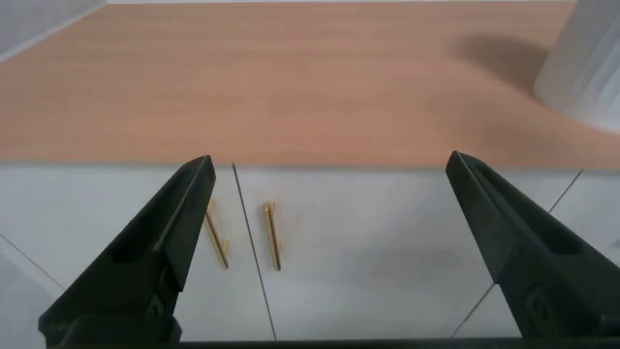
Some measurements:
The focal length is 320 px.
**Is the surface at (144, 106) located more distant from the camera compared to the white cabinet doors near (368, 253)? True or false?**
False

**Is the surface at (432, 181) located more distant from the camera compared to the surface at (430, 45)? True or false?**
False

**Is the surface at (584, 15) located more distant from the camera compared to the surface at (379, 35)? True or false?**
False

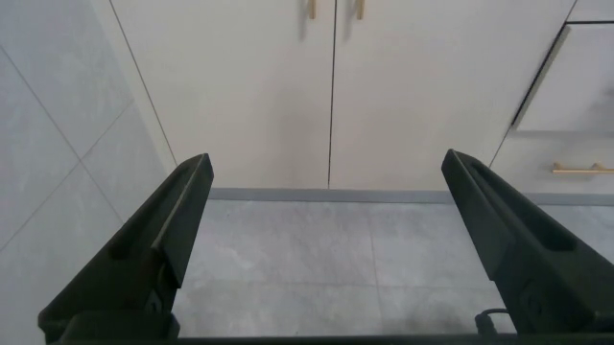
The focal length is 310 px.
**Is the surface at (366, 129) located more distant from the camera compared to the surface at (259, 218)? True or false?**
False

